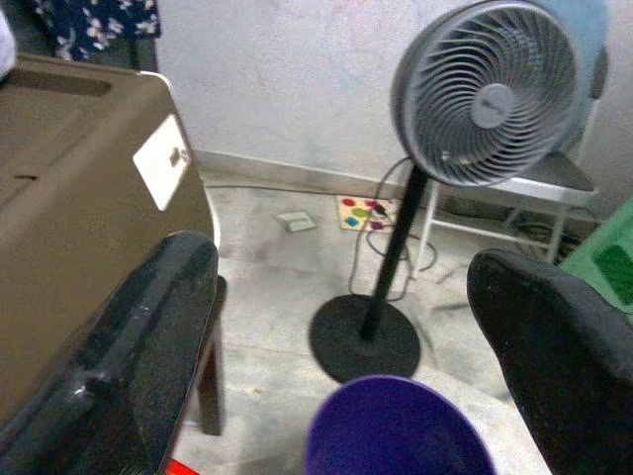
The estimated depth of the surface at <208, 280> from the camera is 95 mm.
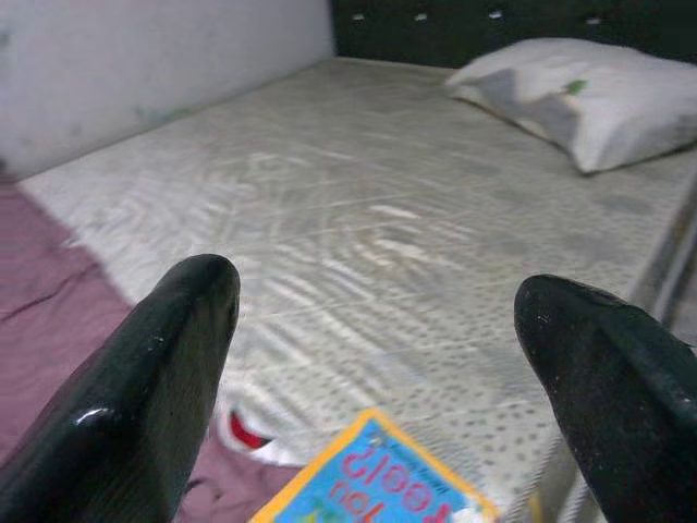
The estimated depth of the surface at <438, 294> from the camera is 629 mm.
